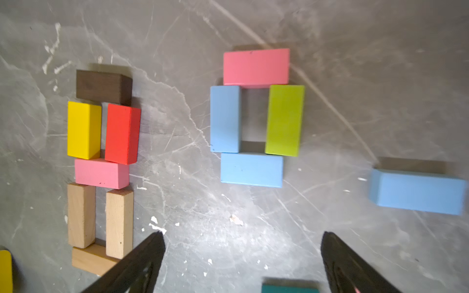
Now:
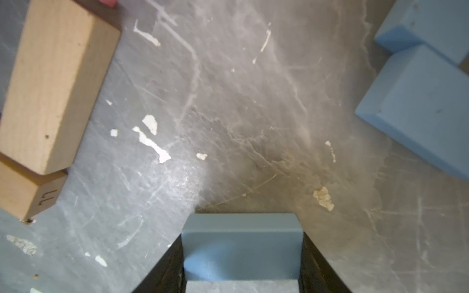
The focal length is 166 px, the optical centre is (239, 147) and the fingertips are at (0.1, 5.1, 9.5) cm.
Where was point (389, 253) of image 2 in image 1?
[285, 234]
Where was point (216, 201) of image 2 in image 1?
[192, 242]
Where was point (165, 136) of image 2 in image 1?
[161, 222]
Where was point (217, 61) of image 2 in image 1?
[167, 185]
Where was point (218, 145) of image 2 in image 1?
[181, 216]
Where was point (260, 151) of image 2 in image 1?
[198, 211]
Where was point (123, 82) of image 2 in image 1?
[140, 208]
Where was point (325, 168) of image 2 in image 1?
[228, 205]
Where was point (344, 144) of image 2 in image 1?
[229, 192]
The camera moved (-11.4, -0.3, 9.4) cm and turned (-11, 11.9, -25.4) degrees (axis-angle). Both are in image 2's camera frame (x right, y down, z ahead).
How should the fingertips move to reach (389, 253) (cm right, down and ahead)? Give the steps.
Match in image 1: (285, 234)
Lens distortion: small
Without the rotation = (285, 234) rotated by (11, -11.9, 25.4) degrees = (217, 200)
Disparity in x = 217 − 389 = -172 px
Pixels from centre = 217 − 239 = -22 px
Depth = (focal length × move right − pixels from centre × move ahead) ÷ disparity = (166 × (-11.4) − (-22) × 9.4) ÷ (-172) = (-1892.4 − (-206.8)) ÷ (-172) = -1685.6 ÷ (-172) = 9.8 cm
Right of the camera ≈ 8.9 cm
Down from the camera ≈ 5.9 cm
Offset = (right, down, depth) − fingertips = (8.9, 5.9, 9.8) − (0.1, 5.1, 9.5) = (8.8, 0.8, 0.3) cm
Between the fingers? no
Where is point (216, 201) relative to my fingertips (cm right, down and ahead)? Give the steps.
Match in image 1: (192, 242)
Lens distortion: small
Without the rotation = (192, 242) rotated by (11, -11.9, 25.4) degrees = (126, 175)
Disparity in x = 126 − 216 = -90 px
Pixels from centre = 126 − 239 = -113 px
Depth = (focal length × move right − pixels from centre × move ahead) ÷ disparity = (166 × (-11.4) − (-113) × 9.4) ÷ (-90) = (-1892.4 − (-1062.2)) ÷ (-90) = -830.2 ÷ (-90) = 9.2 cm
Right of the camera ≈ -1.2 cm
Down from the camera ≈ 2.8 cm
Offset = (right, down, depth) − fingertips = (-1.2, 2.8, 9.2) − (0.1, 5.1, 9.5) = (-1.3, -2.3, -0.3) cm
Between the fingers? no
